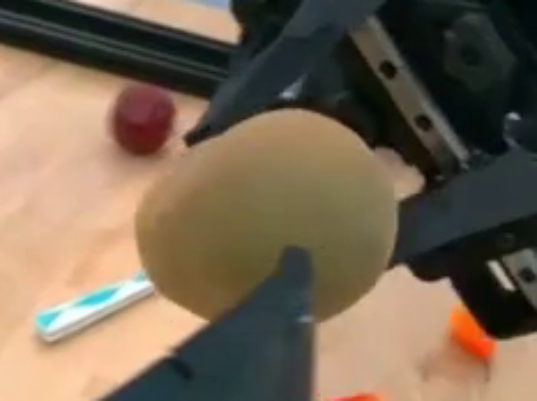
Input: The brownish-green oval fruit at (282,185) is where the dark red fruit at (144,114) has to end up. Which way does it move, left or right?
A. left
B. right
Output: B
Input: Would the dark red fruit at (144,114) be narrow enough to fit between fingers spread 2.7 inches apart?
A. No
B. Yes
Output: B
Input: Moving the brownish-green oval fruit at (282,185) toward the dark red fruit at (144,114): up or down, as seen in the picture?
A. up
B. down
Output: A
Input: If the robot picked up the brownish-green oval fruit at (282,185) and carried it to the dark red fruit at (144,114), would that object end up farther from the camera or closer to it than where it started?
A. farther
B. closer
Output: A
